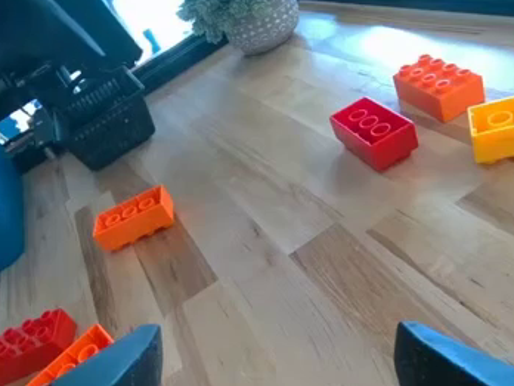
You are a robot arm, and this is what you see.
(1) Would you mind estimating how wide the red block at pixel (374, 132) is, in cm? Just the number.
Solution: 3.7
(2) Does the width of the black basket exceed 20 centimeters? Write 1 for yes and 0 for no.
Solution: 0
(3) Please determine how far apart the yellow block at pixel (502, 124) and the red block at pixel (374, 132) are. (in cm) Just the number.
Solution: 8.0
